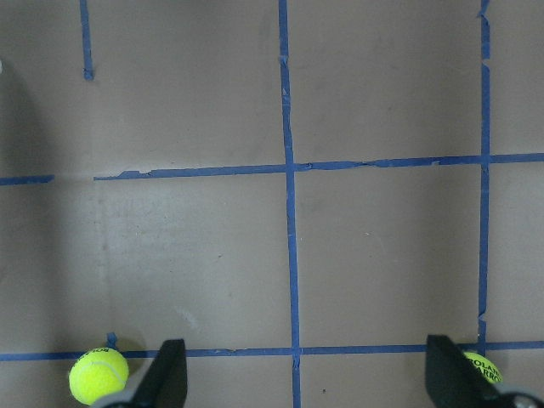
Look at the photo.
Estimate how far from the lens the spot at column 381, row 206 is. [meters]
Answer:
~0.487 m.
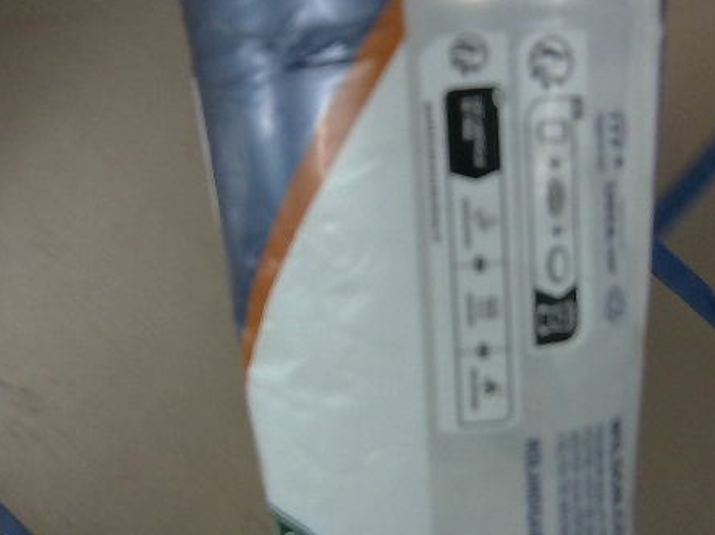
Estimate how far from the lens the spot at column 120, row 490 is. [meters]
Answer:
~0.287 m.
